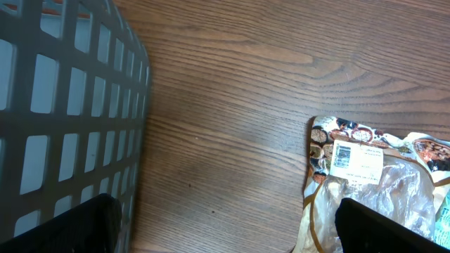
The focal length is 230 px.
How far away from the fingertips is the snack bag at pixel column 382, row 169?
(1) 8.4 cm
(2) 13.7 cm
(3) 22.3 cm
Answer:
3
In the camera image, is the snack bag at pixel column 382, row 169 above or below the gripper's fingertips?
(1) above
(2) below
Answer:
1
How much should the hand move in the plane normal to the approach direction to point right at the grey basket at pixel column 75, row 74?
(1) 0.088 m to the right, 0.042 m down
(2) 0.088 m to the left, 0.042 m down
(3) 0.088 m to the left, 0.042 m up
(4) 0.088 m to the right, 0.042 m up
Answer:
3
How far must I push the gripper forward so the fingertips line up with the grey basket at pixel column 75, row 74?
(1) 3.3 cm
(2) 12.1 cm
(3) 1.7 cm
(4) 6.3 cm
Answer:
4
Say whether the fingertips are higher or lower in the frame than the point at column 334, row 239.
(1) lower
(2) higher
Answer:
2
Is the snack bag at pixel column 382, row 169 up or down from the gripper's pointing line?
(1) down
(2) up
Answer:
1
